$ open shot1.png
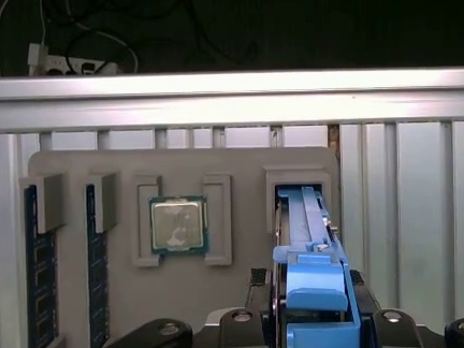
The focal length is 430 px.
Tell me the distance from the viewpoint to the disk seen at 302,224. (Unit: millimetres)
186 mm
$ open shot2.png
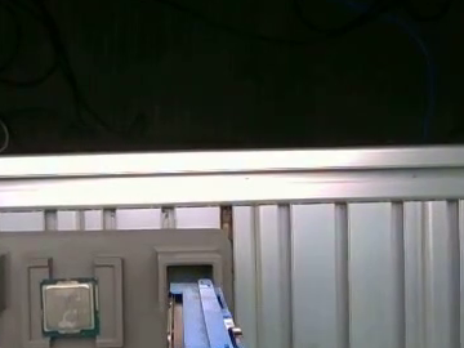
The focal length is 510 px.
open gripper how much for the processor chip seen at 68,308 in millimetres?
35 mm
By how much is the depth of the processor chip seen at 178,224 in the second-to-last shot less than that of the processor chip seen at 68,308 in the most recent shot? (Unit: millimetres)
53 mm
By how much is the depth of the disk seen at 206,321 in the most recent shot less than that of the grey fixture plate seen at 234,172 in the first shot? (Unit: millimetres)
100 mm
